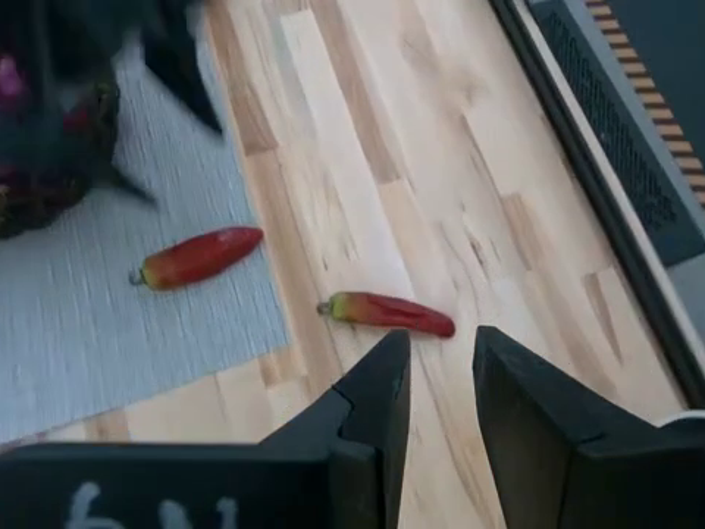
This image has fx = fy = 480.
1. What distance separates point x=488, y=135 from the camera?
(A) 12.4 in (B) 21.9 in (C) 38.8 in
B
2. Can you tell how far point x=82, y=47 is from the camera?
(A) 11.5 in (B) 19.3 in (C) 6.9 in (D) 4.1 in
A
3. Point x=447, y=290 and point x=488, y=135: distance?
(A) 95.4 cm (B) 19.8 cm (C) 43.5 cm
B
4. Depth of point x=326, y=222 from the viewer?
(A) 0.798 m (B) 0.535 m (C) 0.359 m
B
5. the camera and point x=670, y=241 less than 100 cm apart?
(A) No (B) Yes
B
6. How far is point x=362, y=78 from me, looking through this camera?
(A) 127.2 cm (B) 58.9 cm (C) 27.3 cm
B
